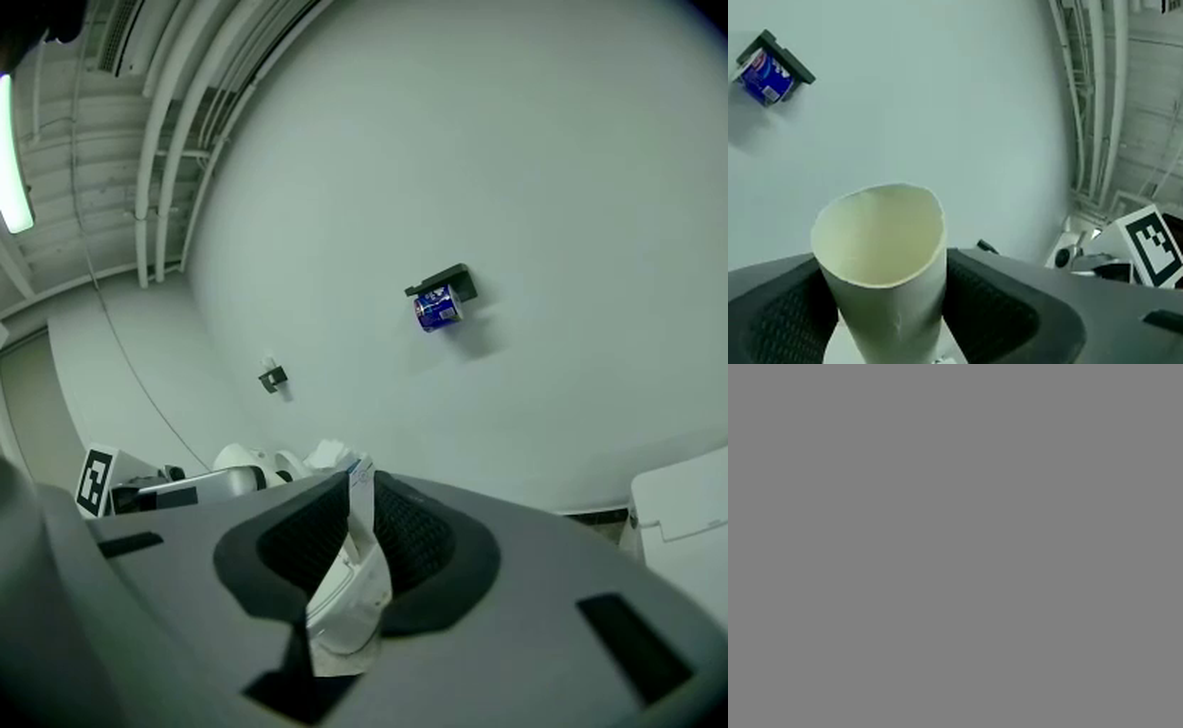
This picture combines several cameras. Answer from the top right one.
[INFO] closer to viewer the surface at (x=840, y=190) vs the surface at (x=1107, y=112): The surface at (x=840, y=190)
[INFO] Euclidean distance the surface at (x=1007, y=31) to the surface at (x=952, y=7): 47.1 cm
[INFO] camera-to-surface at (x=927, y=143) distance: 102.7 cm
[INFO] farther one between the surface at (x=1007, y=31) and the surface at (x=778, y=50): The surface at (x=1007, y=31)
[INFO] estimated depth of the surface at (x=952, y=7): 84.5 cm
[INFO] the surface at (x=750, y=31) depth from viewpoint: 37.6 cm
